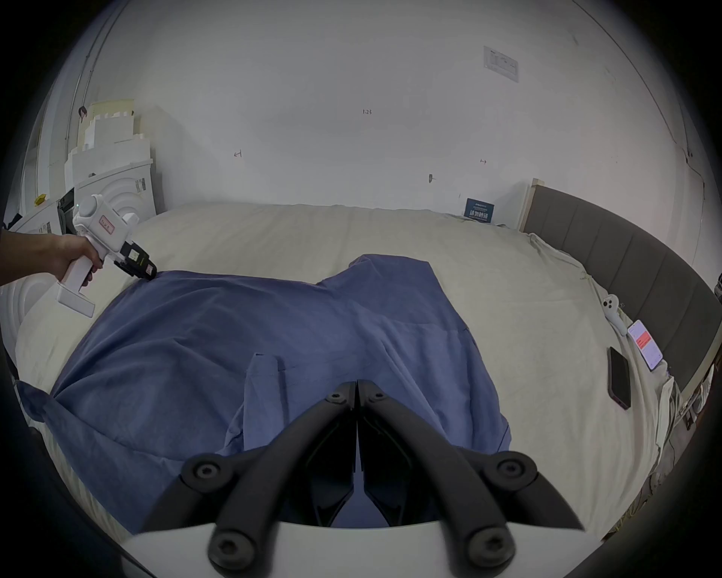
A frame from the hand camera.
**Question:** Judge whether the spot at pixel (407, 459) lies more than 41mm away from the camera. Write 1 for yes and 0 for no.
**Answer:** 1

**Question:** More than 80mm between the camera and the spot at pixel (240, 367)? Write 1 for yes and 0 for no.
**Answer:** 1

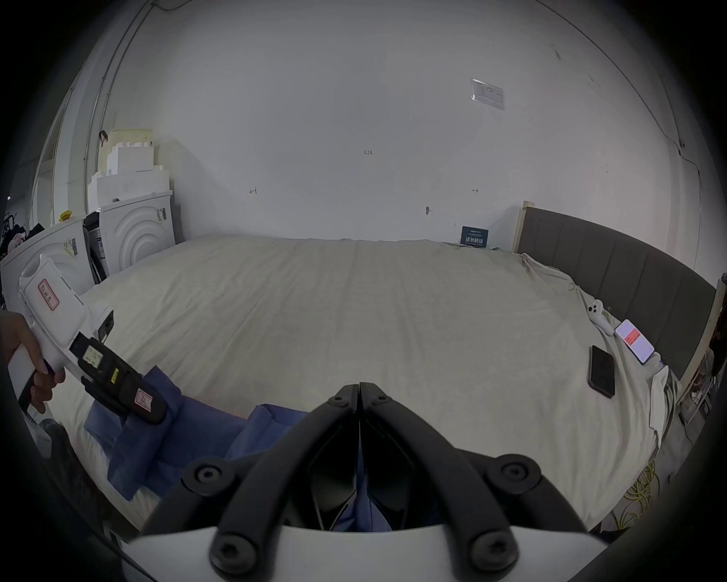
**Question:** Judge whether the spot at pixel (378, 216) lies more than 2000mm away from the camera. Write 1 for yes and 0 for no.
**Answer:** 0

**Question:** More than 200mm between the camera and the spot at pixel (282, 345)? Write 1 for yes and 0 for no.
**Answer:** 1

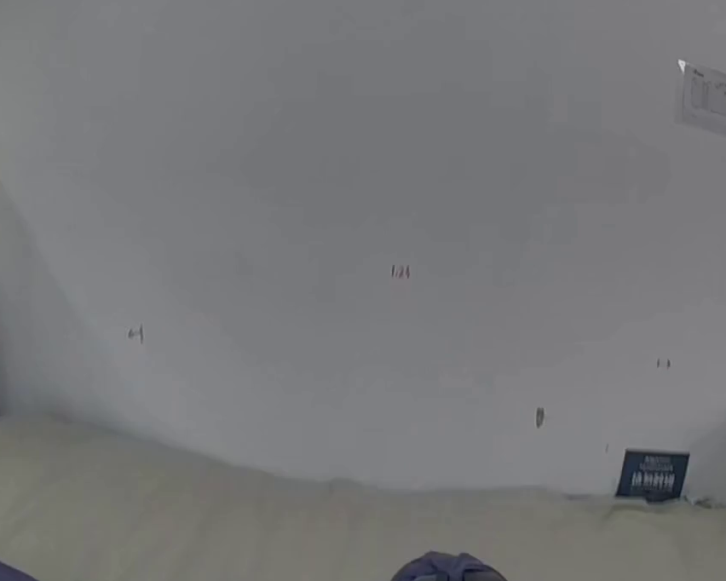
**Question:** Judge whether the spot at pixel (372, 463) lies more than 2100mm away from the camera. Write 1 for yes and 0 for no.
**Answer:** 0

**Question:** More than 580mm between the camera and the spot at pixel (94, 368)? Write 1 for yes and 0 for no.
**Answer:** 1

